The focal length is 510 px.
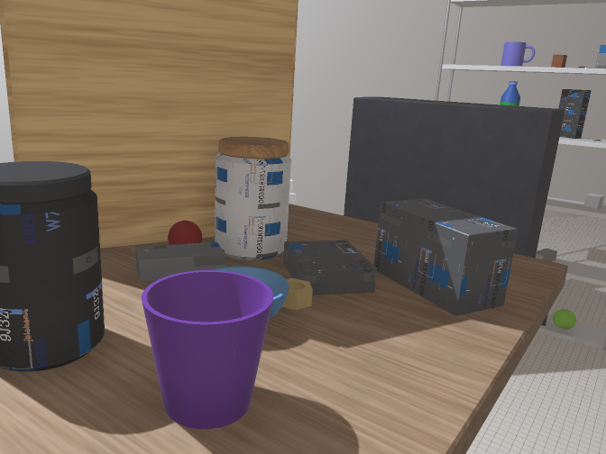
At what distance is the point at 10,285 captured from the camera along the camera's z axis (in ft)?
1.063

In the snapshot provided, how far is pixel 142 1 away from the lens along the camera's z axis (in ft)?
1.798

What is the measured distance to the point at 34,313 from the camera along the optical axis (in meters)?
0.333

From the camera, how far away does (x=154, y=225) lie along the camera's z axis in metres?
0.624

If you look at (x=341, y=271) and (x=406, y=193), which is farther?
(x=406, y=193)

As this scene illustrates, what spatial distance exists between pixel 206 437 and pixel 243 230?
11.82 inches

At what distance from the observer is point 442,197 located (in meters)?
1.758

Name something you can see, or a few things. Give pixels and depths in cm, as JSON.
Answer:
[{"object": "ball", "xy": [184, 233], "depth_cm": 57.5}, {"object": "jar", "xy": [32, 262], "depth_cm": 32.4}, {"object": "box", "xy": [445, 254], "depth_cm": 48.8}, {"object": "nut", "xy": [298, 296], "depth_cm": 47.1}]

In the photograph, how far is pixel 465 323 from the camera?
470mm

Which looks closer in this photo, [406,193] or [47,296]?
[47,296]

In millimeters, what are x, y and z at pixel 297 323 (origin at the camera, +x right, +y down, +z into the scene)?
(-5, 85, 447)

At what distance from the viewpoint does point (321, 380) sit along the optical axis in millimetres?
366

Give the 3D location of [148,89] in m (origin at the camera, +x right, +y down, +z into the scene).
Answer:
(-0.177, -0.157, 0.576)

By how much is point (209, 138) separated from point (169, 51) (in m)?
0.110

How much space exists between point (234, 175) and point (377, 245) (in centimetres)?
17.7

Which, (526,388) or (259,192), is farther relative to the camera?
(526,388)

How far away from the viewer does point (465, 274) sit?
47.3cm

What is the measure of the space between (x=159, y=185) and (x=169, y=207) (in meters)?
0.032
